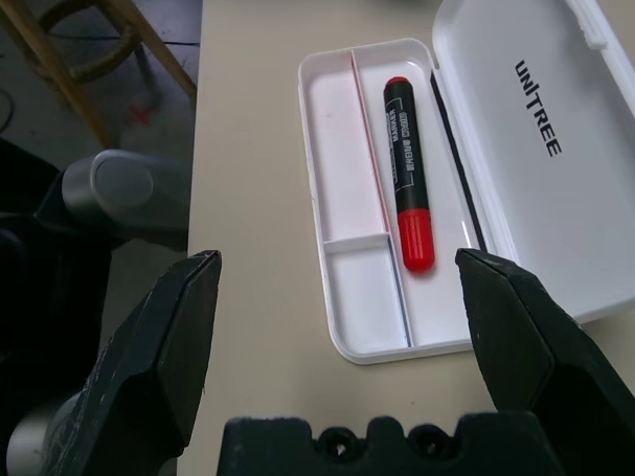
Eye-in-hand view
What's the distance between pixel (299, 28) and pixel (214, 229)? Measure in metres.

0.167 m

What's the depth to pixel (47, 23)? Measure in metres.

1.242 m

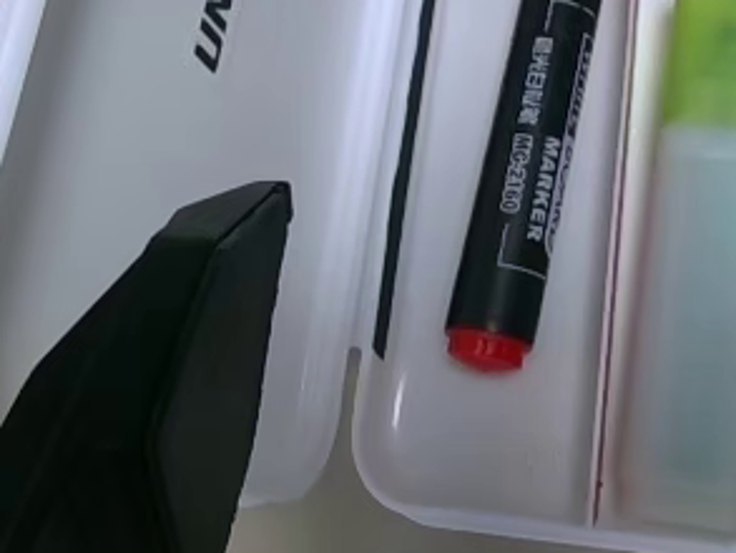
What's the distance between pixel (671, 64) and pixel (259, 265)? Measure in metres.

0.125 m

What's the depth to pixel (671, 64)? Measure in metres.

0.203 m

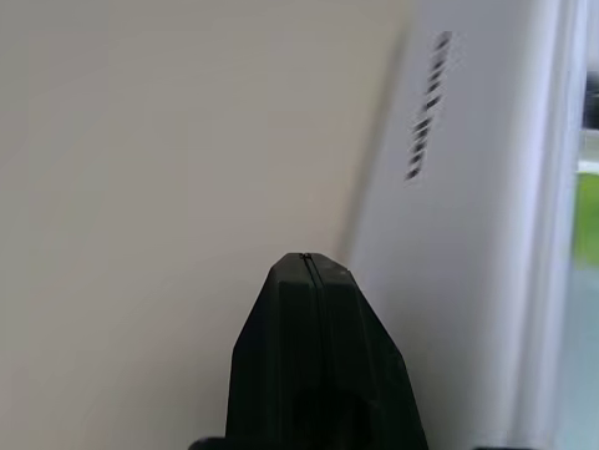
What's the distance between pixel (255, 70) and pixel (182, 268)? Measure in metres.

0.104 m

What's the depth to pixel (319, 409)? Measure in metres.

0.074 m

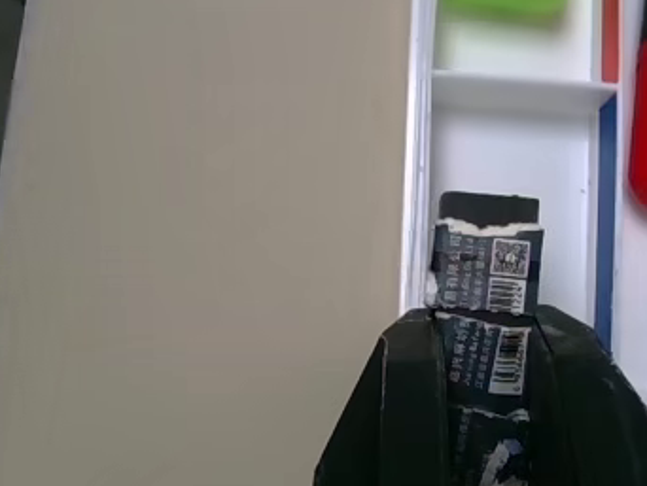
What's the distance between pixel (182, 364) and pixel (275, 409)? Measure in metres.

0.020 m

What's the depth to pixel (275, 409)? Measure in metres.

0.144 m

